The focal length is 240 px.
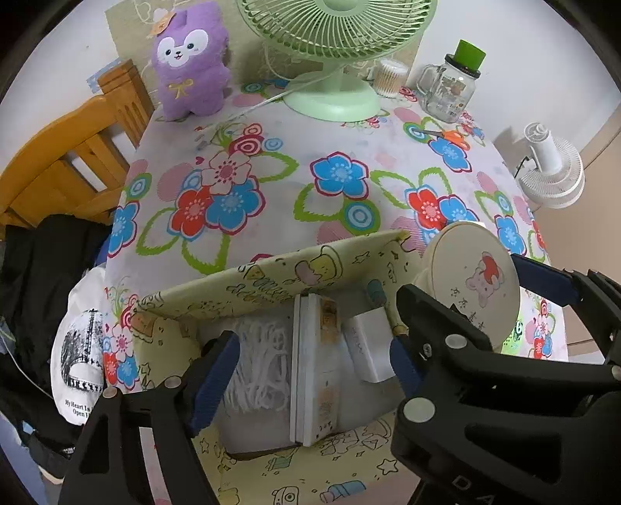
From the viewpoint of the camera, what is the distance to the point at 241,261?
23.8 centimetres

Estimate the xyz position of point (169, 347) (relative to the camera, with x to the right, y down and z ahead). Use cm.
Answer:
(-10.6, 5.6, 14.8)

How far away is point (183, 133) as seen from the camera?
0.300 meters

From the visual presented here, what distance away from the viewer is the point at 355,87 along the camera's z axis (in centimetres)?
33.1

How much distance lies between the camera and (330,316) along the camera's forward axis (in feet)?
0.632

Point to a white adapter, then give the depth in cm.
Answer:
(368, 349), 17.0 cm

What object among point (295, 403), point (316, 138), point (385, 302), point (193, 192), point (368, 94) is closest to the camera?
point (295, 403)

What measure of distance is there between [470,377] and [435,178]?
32.8 centimetres

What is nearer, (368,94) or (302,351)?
(302,351)

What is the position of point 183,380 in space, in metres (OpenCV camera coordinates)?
(-0.047, 0.040, 0.070)

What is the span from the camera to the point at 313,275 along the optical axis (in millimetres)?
163

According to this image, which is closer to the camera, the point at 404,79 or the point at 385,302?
the point at 385,302

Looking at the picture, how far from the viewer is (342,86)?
32.7cm

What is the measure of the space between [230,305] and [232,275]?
0.129ft

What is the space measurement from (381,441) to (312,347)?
0.296 ft

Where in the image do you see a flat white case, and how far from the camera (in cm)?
(314, 369), 17.0 cm

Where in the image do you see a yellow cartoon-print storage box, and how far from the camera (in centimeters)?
[271, 279], 15.2 centimeters

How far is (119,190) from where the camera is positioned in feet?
1.538

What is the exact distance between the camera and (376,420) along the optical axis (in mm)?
175

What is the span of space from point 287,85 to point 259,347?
426 millimetres
